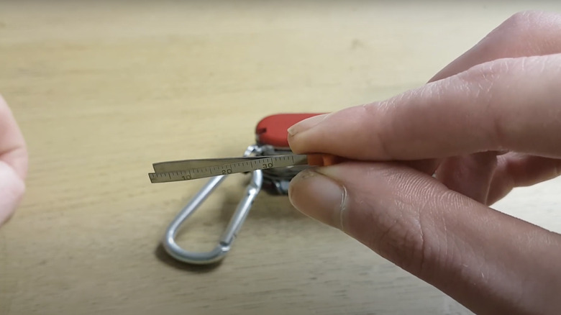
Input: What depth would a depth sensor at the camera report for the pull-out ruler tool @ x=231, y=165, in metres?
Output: ~0.203 m
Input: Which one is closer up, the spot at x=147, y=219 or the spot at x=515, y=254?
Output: the spot at x=515, y=254
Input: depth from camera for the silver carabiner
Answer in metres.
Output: ~0.225 m
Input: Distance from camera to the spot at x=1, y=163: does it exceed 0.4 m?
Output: no
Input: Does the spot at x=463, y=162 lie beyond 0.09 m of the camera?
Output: yes
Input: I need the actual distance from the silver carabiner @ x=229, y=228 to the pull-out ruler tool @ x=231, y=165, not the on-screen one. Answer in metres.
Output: ~0.029 m
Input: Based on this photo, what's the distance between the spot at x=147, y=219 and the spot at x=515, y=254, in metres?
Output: ~0.110 m
